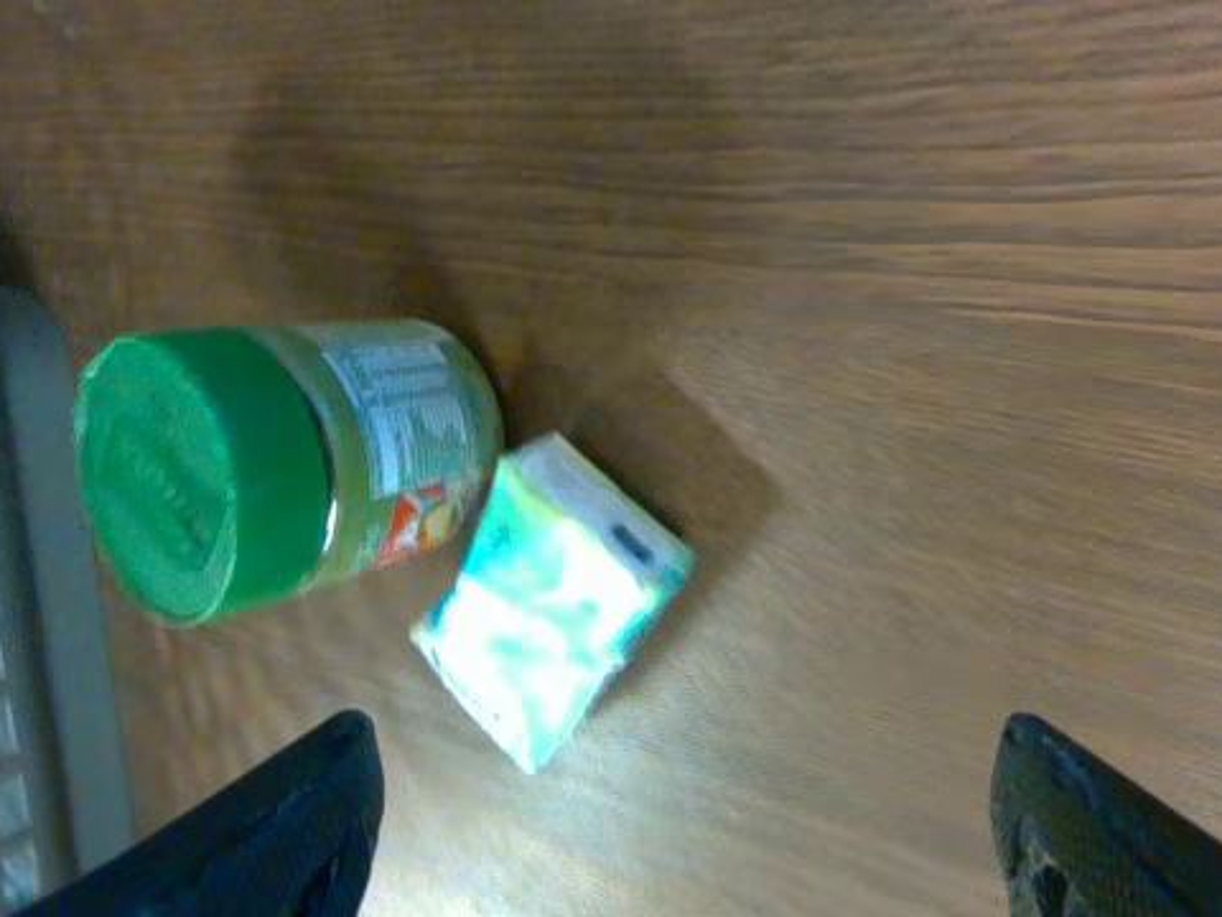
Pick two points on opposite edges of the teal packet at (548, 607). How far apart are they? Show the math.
True size: about 4.7 cm
Endpoints: (472, 548), (623, 665)
Apparent size = sqrt((623 - 472)^2 + (665 - 548)^2) = 191 px
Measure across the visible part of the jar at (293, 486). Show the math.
True size: about 6.1 cm
Endpoints: (278, 328), (304, 589)
Apparent size = sqrt((304 - 278)^2 + (589 - 328)^2) = 262 px
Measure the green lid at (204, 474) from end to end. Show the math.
True size: about 6.1 cm
Endpoints: (184, 331), (224, 611)
Apparent size = sqrt((224 - 184)^2 + (611 - 331)^2) = 283 px
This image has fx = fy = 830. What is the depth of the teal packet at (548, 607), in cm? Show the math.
Depth = focal length * true size / apparent size = 830 * 4.7 / 191 = 20.4 cm
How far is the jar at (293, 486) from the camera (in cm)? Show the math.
Depth = focal length * true size / apparent size = 830 * 6.1 / 262 = 19.3 cm
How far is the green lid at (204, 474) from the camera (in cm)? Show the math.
Depth = focal length * true size / apparent size = 830 * 6.1 / 283 = 17.9 cm
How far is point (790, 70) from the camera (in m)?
0.18
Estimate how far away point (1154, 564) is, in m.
0.16
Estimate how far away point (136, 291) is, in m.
0.33
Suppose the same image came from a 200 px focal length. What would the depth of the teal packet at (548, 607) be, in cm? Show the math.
Depth = focal length * true size / apparent size = 200 * 4.7 / 191 = 4.9 cm
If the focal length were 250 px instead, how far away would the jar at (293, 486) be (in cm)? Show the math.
Depth = focal length * true size / apparent size = 250 * 6.1 / 262 = 5.8 cm
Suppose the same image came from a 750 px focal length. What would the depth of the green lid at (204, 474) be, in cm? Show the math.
Depth = focal length * true size / apparent size = 750 * 6.1 / 283 = 16.2 cm
